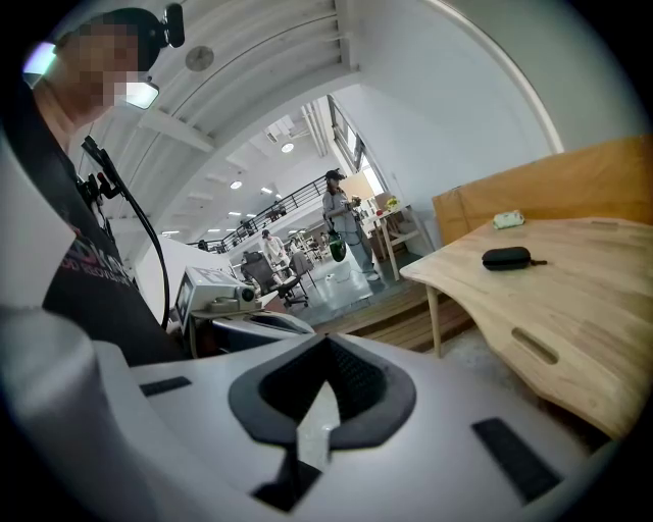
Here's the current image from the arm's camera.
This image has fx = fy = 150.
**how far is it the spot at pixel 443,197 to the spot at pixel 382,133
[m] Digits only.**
1.20

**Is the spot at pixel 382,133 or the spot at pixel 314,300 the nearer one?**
spot at pixel 382,133

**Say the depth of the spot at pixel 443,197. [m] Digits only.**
1.07

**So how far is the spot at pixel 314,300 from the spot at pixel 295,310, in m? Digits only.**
0.32

